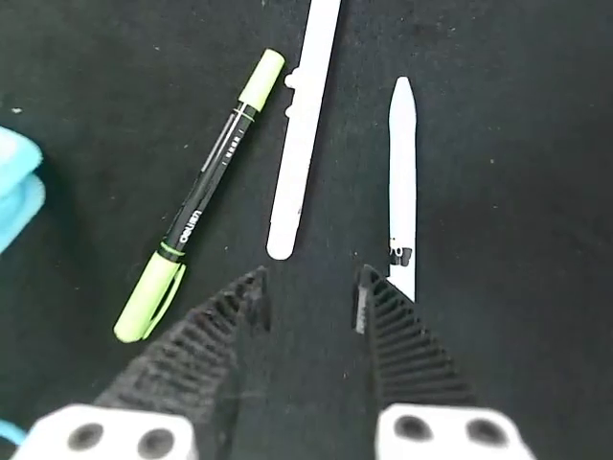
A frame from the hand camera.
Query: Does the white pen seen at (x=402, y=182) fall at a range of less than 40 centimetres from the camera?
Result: Yes.
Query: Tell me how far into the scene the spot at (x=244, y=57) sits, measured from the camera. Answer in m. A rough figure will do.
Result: 0.20
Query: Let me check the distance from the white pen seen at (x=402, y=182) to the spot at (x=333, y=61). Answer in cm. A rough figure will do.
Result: 6
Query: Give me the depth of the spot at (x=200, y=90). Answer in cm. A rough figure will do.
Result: 20
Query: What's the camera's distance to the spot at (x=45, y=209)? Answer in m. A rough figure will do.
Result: 0.19
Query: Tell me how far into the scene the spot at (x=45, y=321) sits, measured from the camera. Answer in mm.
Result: 195
